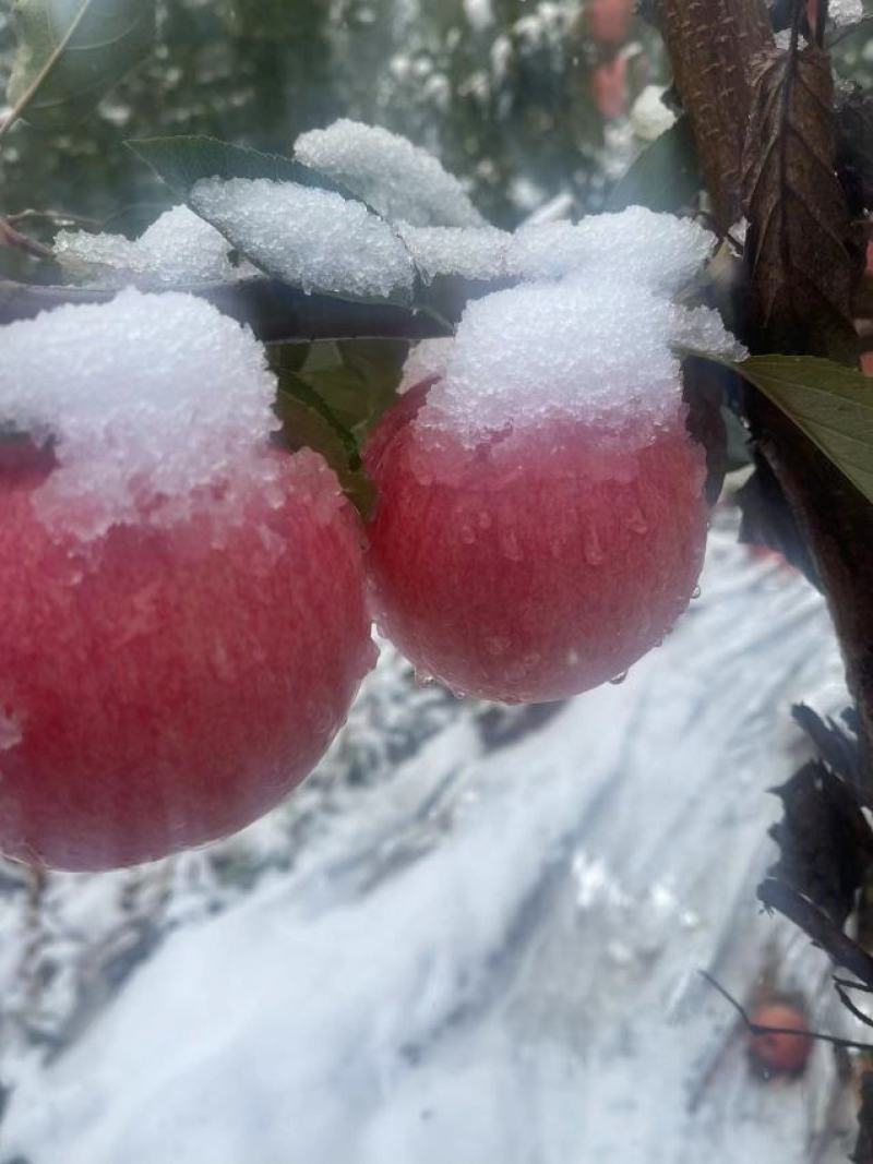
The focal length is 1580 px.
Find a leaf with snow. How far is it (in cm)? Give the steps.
Position in the image: (286, 218)
Endpoints: (131, 141), (413, 290)
Span in pixels = sqrt((413 - 131)**2 + (290 - 141)**2) = 319 px
Physical span ~ 7.4 cm
Distance from the camera = focal length * physical span / span in pixels = 1580 * 7.4 / 319 = 36.7 cm
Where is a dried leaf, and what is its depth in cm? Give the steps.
Position in the image: (797, 206)
Endpoints: (785, 52), (808, 350)
Span in pixels = sqrt((808 - 785)**2 + (350 - 52)**2) = 299 px
Physical span ~ 7.3 cm
Distance from the camera = focal length * physical span / span in pixels = 1580 * 7.3 / 299 = 38.6 cm
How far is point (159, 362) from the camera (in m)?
0.352
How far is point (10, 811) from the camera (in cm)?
36.4
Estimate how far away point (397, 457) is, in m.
0.407
